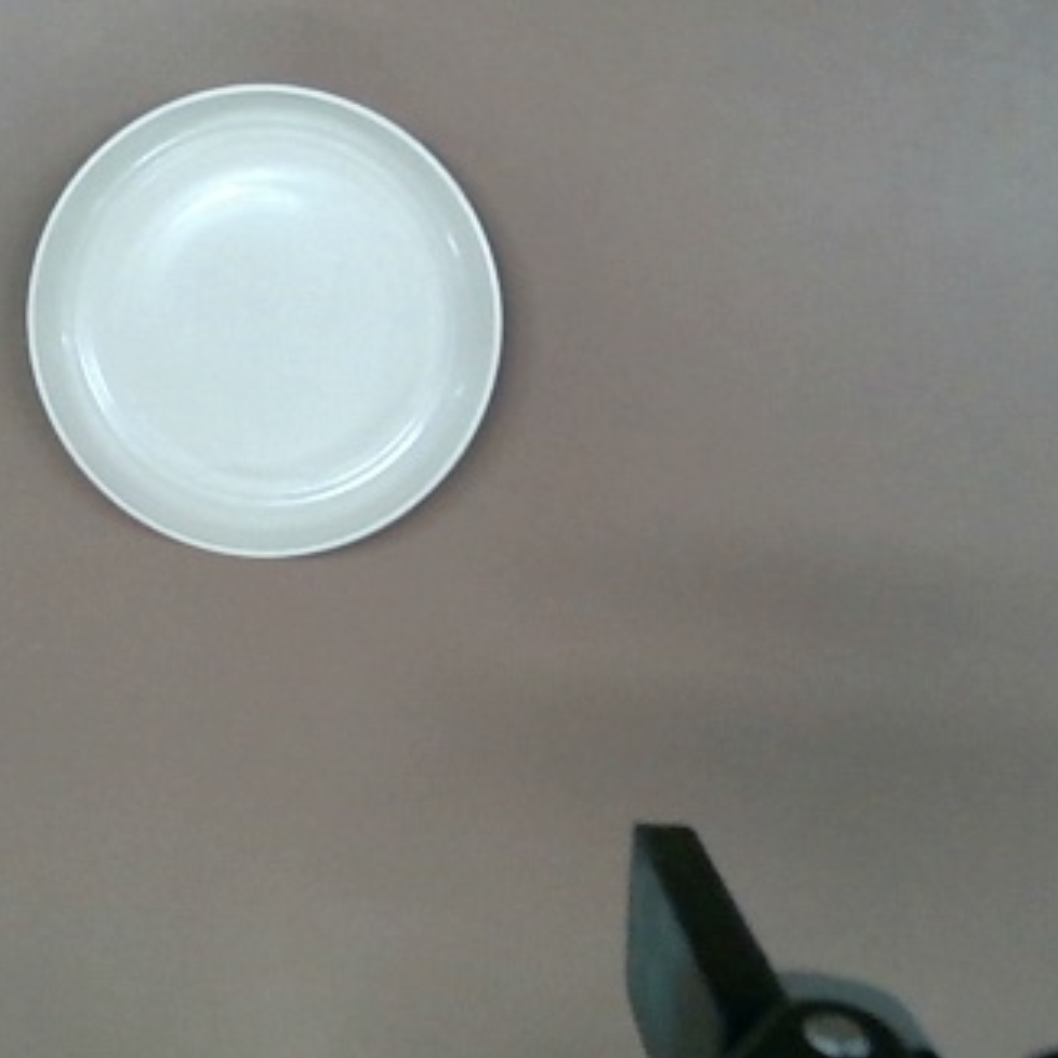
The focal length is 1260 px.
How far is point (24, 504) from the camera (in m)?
0.567
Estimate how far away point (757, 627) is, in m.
0.567
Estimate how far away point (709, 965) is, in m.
0.116
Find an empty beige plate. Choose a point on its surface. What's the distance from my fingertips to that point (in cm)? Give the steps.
Where the fingertips would meet: at (272, 851), depth ≈ 16.4 cm
Empty beige plate: at (264, 322), depth ≈ 54.6 cm
Ahead = object depth - fingertip depth = 54.6 - 16.4 = 38.2 cm
Right of the fingertips ≈ -2.9 cm
Down from the fingertips ≈ -9.1 cm
Distance = √(ahead² + right² + down²) = √(38.2² + (-2.9)² + (-9.1)²) = 39.4 cm
